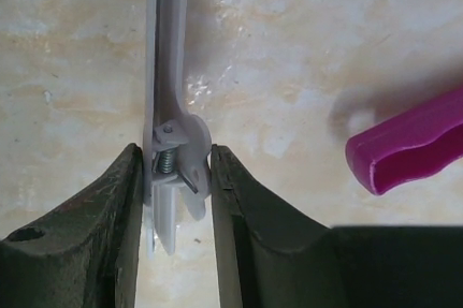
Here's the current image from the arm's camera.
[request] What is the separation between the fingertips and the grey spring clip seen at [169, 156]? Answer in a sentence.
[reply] It measures 0.3 in.
